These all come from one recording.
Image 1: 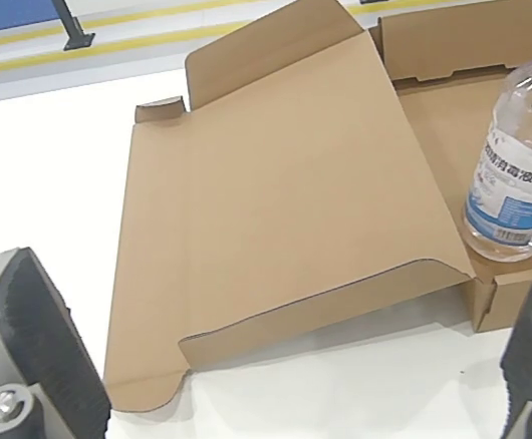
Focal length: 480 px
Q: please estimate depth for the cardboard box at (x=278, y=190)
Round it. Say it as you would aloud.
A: Forty-one centimetres.
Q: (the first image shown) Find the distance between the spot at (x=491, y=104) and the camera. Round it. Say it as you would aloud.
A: Forty-nine centimetres.
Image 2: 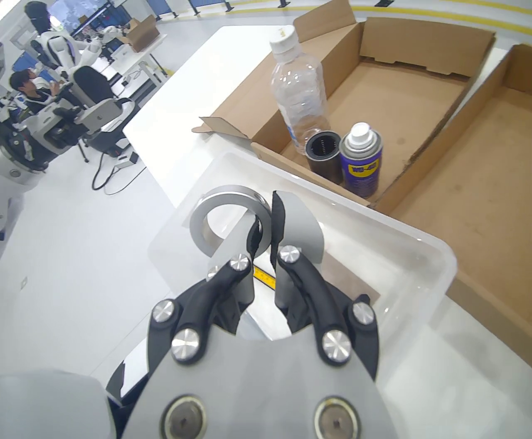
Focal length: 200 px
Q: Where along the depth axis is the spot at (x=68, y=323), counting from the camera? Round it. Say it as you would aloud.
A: One hundred fifty-nine centimetres.
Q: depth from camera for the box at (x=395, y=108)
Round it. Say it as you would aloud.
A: Thirty-two centimetres.
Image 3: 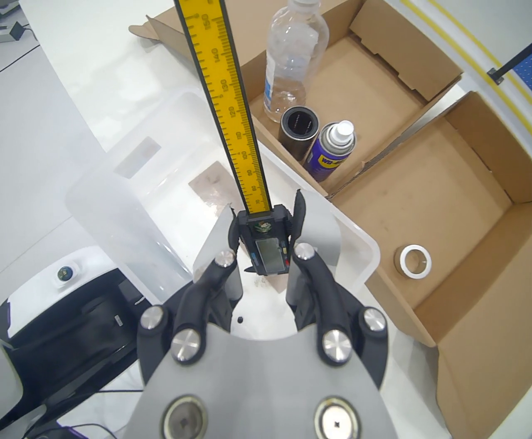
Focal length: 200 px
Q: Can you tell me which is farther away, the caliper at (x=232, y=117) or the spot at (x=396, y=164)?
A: The spot at (x=396, y=164).
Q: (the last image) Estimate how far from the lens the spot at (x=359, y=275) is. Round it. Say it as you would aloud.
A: Twenty-one centimetres.
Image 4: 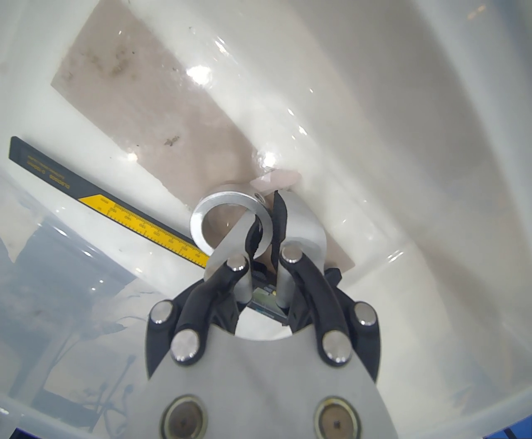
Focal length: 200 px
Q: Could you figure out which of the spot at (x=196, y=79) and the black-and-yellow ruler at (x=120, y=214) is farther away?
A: The black-and-yellow ruler at (x=120, y=214).
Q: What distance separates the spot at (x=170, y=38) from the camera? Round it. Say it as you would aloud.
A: Eight centimetres.
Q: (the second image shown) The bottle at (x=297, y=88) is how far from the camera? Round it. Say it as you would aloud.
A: Twenty-three centimetres.
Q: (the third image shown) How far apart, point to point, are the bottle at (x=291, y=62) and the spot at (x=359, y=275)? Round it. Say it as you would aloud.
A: Twenty-four centimetres.
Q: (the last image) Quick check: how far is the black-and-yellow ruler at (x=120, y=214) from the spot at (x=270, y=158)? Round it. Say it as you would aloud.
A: Ten centimetres.
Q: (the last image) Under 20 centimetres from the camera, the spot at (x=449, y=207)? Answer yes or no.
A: Yes.
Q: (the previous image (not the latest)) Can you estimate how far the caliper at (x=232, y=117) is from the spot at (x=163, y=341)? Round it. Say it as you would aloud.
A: Nine centimetres.
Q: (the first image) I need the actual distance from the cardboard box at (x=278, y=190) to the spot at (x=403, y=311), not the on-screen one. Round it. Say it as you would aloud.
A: Fourteen centimetres.
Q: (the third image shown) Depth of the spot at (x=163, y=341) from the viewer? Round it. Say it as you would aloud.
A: Six centimetres.
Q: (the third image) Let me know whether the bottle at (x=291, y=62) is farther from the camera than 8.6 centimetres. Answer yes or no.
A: Yes.
